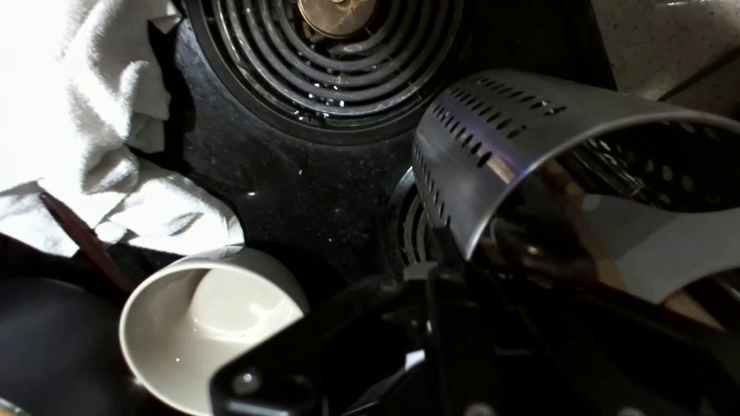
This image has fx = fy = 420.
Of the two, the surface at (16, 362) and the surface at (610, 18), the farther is the surface at (610, 18).
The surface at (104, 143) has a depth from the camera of 29.3 cm.
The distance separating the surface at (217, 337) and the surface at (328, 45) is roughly 29.5 cm.
